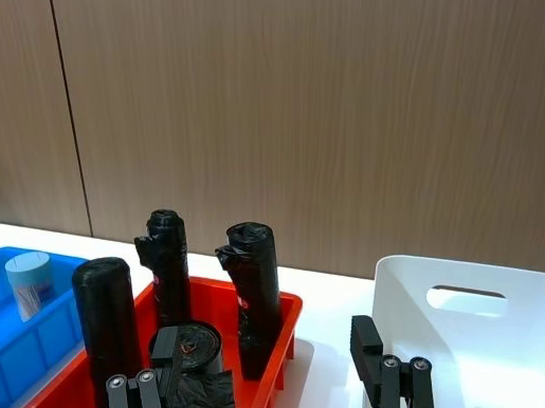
Find the distance between point 115,174 and the camera. 27.1 inches
What's the range from the camera to point 505,158? 20.8 inches
depth from camera for point 510,190 21.2 inches
Using depth, how far is point 117,131 from point 115,174? 3.0 inches
what depth is point 117,131 at 25.9 inches
